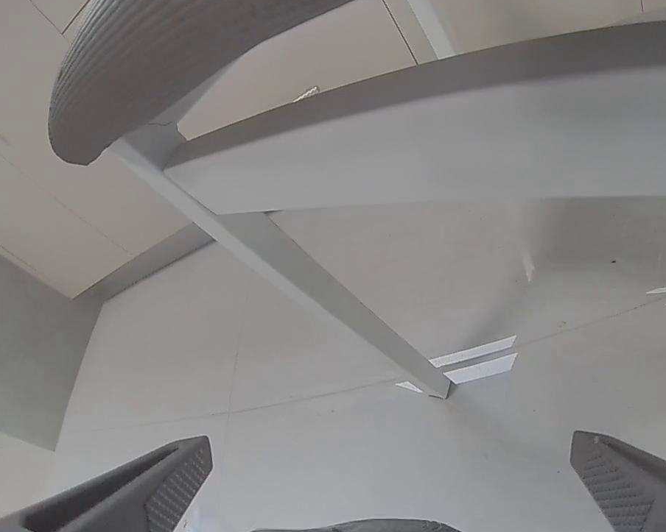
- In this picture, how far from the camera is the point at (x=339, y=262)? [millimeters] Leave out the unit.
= 662
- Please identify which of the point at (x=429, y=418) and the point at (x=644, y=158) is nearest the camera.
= point at (x=644, y=158)
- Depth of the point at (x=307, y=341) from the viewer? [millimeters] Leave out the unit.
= 606
